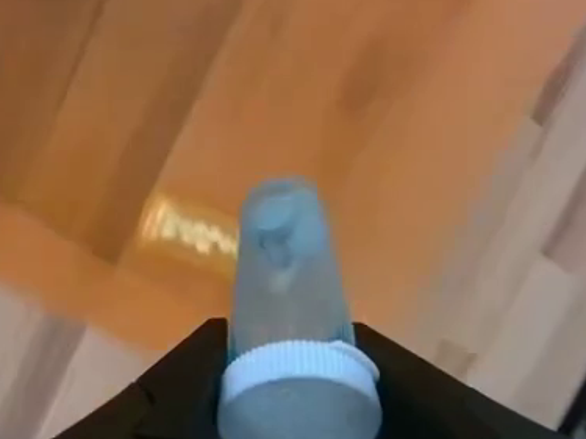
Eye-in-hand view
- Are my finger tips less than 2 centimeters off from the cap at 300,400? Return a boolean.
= false
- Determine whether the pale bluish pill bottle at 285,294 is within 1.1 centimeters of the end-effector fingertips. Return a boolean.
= false
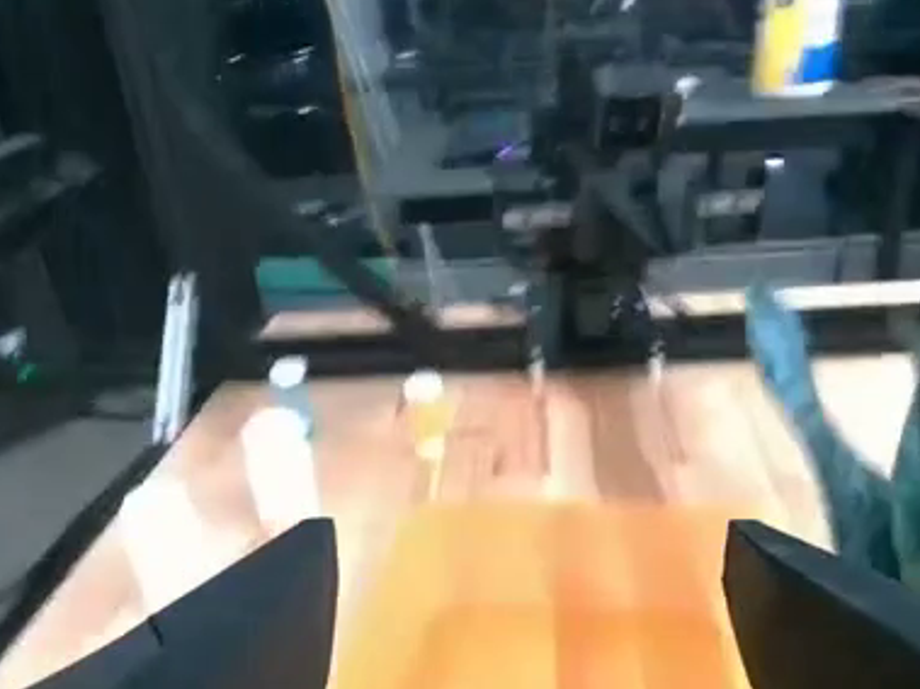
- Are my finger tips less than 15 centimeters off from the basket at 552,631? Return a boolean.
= false
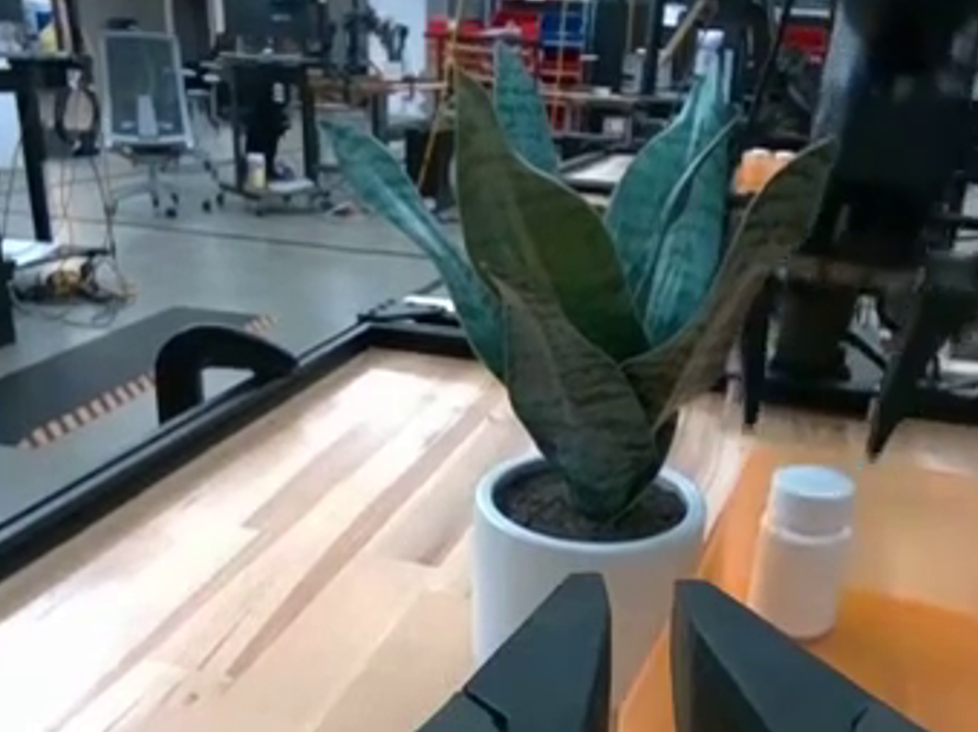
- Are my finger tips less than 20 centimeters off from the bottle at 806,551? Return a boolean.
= false
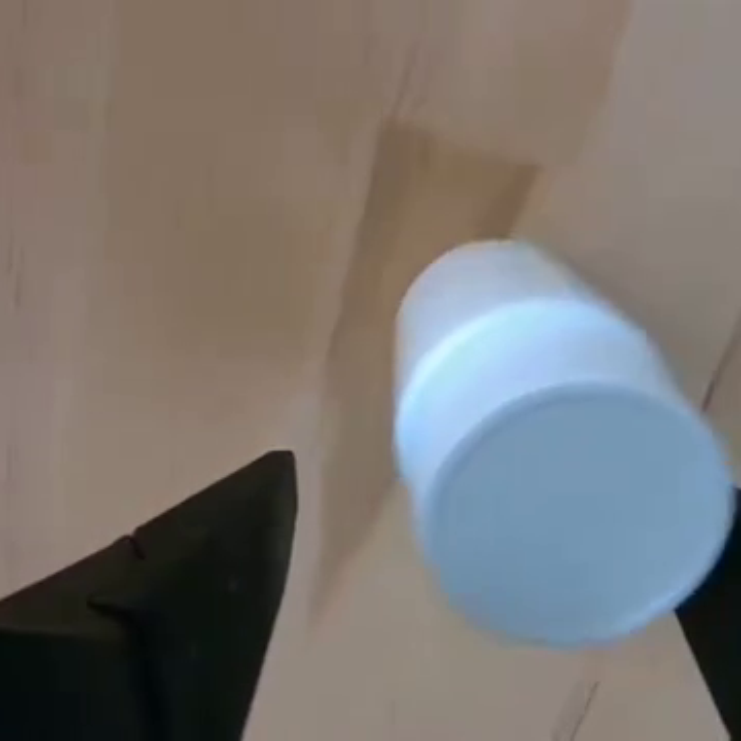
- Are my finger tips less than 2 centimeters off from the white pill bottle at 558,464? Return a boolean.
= false
